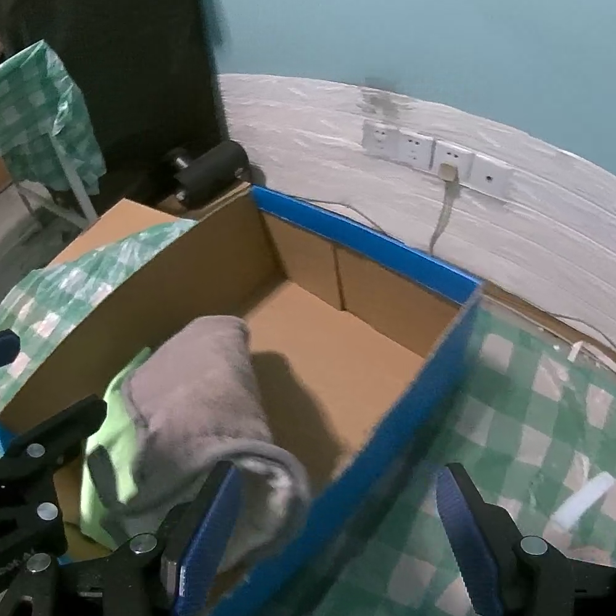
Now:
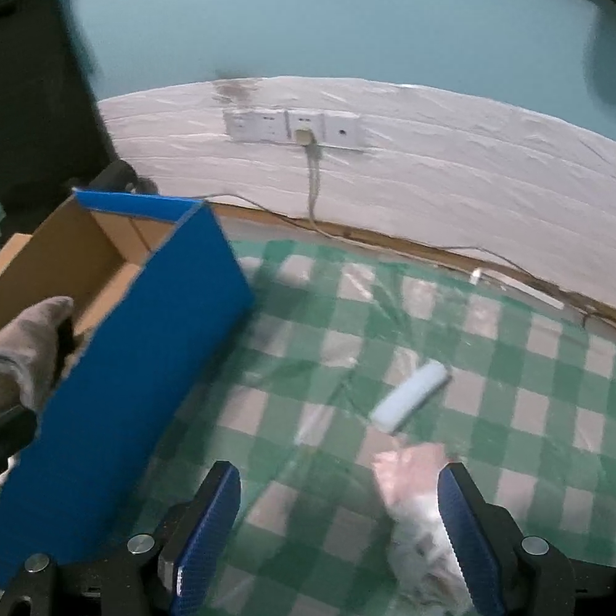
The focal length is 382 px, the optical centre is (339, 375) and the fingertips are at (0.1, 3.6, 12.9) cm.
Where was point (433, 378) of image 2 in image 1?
[602, 488]
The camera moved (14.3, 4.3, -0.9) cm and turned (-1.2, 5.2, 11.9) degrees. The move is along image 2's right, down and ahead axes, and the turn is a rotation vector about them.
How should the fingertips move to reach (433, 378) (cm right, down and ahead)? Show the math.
In image 1: (602, 488)
Lens distortion: too large to triangulate
Estimated depth ~ 28.8 cm
Right of the camera = (x - centre x) * depth / focal length = (433 - 339) * 28.8 / 382 = 7.1 cm
Down from the camera = (y - centre y) * depth / focal length = (378 - 375) * 28.8 / 382 = 0.2 cm
Offset = (right, down, depth) - fingertips = (7.1, 0.2, 28.8) - (0.1, 3.6, 12.9) = (7.0, -3.4, 15.9) cm
Is that point where the fingertips would close? no
